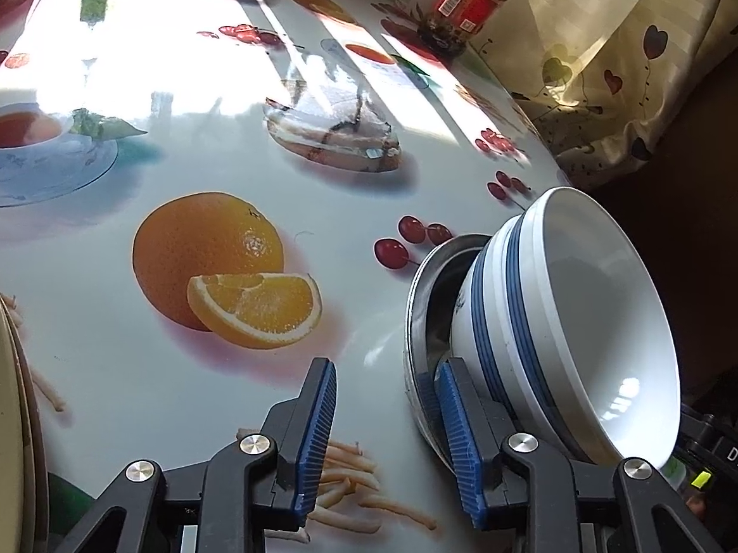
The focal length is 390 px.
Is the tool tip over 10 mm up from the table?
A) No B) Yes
B
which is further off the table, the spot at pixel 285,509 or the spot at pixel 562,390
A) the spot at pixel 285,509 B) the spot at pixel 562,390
B
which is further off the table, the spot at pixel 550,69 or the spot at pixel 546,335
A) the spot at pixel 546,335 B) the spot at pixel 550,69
A
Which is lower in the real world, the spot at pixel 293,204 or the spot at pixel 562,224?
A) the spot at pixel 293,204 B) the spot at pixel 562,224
A
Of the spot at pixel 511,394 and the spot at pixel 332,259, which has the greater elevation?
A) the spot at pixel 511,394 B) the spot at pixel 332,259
A
